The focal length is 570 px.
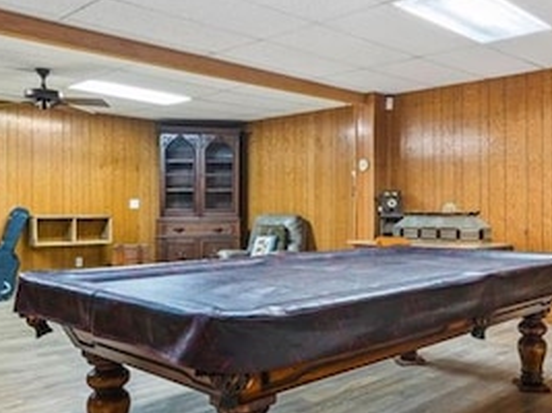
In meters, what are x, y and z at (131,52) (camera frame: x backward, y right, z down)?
(-4.82, -1.13, -1.25)

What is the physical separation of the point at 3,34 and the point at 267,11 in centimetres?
183

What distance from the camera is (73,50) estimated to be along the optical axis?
15.5ft

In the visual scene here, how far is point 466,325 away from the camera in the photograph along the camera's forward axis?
2457 mm

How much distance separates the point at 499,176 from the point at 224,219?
4358mm

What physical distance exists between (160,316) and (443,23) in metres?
3.22

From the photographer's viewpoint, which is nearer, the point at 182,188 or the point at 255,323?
the point at 255,323

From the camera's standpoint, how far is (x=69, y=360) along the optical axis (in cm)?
439

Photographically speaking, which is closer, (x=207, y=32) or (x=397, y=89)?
(x=207, y=32)

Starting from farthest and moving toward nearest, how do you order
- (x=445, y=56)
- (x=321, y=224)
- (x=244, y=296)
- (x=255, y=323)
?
(x=321, y=224) → (x=445, y=56) → (x=244, y=296) → (x=255, y=323)

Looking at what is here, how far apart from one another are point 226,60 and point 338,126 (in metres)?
2.53

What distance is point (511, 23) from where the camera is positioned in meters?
4.00

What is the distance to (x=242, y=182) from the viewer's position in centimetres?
890

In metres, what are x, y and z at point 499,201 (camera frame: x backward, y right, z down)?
(-5.65, 2.32, -0.05)

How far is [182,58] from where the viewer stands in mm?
5155

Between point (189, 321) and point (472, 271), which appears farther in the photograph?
point (472, 271)

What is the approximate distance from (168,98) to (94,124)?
179 centimetres

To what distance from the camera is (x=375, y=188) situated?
6.67 meters

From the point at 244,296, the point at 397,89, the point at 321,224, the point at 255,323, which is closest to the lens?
the point at 255,323

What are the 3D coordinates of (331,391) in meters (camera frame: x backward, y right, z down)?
(-3.45, 0.36, 1.11)

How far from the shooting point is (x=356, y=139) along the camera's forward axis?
697cm

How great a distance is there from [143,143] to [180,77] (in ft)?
10.1

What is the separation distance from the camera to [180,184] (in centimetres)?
887
